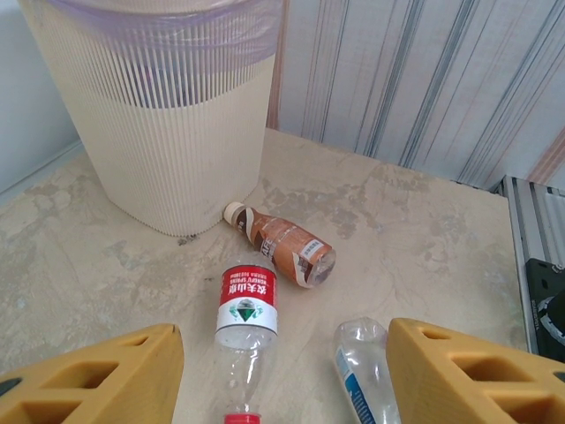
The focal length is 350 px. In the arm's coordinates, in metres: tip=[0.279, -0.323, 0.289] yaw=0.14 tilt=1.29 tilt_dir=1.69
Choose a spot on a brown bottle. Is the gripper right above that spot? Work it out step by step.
Brown bottle: pixel (297, 252)
Spot straight below the gripper: below the picture
Error right in the picture: about 0.033 m
Error up in the picture: about 0.212 m
Picture right, in the arm's axes = (cos(yaw), sin(yaw)) = (cos(0.14), sin(0.14)) = (0.990, 0.140)
Picture up, in the arm's axes = (-sin(yaw), cos(yaw)) = (-0.140, 0.990)
Move = error right * picture right + error up * picture up = 0.033 * (0.990, 0.140) + 0.212 * (-0.140, 0.990) = (0.003, 0.214) m
New position = tip + move = (0.279, -0.323) + (0.003, 0.214) = (0.282, -0.109) m
Distance to move = sqrt(0.003^2 + 0.214^2) = 0.214 m
Lined up (within 0.02 m)? 0.214 >= 0.02, so no
